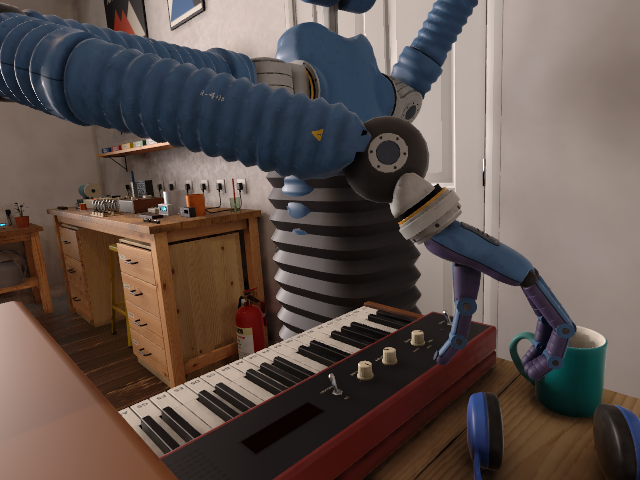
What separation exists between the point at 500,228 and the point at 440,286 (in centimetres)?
33.7

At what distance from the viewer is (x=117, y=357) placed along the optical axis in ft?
8.484

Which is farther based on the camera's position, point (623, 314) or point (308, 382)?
point (623, 314)

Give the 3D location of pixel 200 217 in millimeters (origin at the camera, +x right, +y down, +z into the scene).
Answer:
(-606, -114, 2103)

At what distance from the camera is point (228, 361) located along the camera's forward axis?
236.1 centimetres

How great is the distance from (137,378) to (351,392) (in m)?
2.184

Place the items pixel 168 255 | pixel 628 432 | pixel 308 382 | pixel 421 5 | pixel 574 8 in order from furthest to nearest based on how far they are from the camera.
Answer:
pixel 168 255, pixel 421 5, pixel 574 8, pixel 308 382, pixel 628 432

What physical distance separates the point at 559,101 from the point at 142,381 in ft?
7.538

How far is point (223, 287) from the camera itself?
229.4 centimetres

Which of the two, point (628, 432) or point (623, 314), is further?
point (623, 314)

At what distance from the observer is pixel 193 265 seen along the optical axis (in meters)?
2.157

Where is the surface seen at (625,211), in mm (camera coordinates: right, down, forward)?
(815, -76, 1106)

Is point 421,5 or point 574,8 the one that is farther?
point 421,5

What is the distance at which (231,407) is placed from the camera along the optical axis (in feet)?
1.631

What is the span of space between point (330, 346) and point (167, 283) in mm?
1544

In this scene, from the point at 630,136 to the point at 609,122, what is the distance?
6.2 cm

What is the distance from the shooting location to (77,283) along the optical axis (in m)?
3.200

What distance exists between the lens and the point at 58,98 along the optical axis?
412 millimetres

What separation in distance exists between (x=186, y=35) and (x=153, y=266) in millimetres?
1490

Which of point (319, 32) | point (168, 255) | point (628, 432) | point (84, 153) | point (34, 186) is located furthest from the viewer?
point (84, 153)

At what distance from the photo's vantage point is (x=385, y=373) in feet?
1.711

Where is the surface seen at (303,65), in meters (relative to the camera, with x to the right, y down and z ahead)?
(-0.038, -0.405, 0.961)

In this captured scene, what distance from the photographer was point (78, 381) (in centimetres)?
5.3
